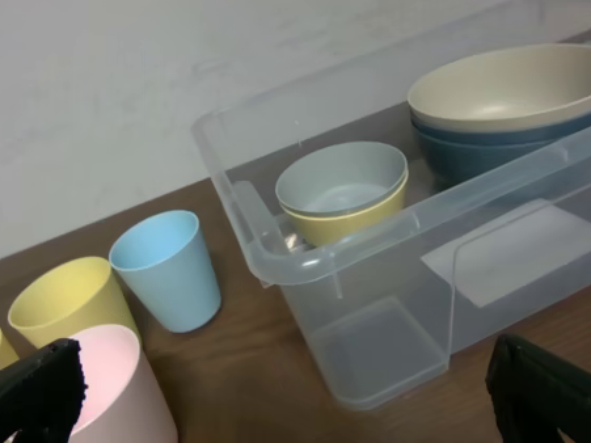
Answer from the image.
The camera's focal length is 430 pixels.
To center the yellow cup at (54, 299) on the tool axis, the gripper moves 0.180 meters left and 0.145 meters down.
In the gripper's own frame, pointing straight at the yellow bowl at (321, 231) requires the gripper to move down.
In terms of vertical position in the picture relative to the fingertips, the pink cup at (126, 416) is further down.
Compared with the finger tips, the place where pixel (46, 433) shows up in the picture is lower.
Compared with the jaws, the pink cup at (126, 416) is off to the left.
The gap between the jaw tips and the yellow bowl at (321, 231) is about 0.266 meters.
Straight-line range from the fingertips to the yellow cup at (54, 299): 0.308 meters.
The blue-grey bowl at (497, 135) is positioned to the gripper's right.
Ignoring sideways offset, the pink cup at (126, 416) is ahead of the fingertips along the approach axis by 0.079 meters.
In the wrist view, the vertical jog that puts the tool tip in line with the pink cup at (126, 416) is 0.121 meters down.
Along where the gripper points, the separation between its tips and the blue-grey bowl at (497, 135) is 0.243 meters.
